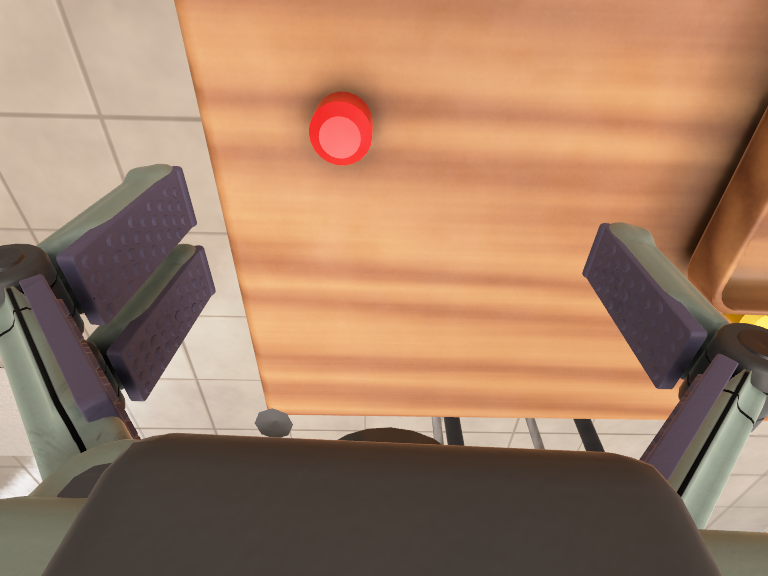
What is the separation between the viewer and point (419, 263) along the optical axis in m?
0.251

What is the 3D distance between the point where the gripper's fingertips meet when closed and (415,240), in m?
0.111

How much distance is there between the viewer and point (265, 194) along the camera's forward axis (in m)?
0.224

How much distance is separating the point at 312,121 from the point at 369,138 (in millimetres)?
26

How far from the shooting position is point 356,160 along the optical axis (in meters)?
0.194

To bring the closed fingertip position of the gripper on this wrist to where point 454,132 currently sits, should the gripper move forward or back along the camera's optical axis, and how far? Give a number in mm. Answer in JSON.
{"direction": "forward", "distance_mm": 73}

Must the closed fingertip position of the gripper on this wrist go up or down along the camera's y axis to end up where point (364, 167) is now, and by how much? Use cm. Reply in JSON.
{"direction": "up", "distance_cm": 4.6}

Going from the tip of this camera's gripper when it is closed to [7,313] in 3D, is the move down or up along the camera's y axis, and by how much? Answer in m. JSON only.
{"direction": "down", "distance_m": 0.019}

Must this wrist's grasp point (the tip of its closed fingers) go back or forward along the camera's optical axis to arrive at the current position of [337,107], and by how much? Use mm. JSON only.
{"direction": "forward", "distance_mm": 47}

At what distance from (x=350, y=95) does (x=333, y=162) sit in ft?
0.099

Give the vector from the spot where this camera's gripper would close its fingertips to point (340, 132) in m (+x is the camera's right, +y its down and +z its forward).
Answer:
(-0.022, -0.052, 0.051)

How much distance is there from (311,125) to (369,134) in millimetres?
25

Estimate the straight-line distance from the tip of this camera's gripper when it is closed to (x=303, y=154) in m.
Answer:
0.104

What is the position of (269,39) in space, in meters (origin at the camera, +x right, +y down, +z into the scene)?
(-0.049, -0.106, 0.181)

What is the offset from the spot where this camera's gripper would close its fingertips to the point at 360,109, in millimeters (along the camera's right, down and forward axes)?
(-13, -62, 50)

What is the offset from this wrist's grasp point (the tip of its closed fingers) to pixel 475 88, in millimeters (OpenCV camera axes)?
(38, -76, 61)

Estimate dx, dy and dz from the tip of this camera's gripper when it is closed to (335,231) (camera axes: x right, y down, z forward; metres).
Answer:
(-0.030, -0.017, 0.106)

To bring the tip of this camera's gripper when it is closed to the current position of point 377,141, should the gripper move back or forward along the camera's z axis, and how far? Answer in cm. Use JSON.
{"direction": "forward", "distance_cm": 7.5}

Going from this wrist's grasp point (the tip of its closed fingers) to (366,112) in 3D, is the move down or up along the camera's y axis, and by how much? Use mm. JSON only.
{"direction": "up", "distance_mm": 63}

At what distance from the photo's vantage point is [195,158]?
102.8 centimetres
